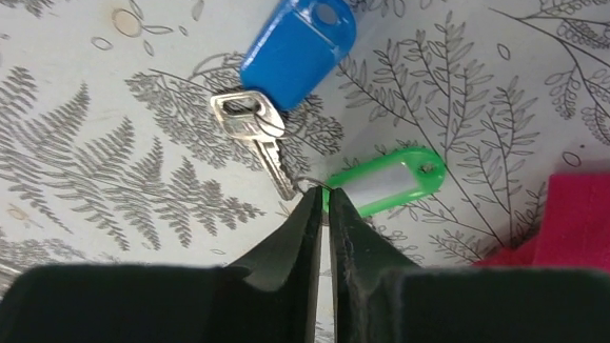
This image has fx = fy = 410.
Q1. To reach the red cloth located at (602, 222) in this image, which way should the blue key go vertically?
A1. down

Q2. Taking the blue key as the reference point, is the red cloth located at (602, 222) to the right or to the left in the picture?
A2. right

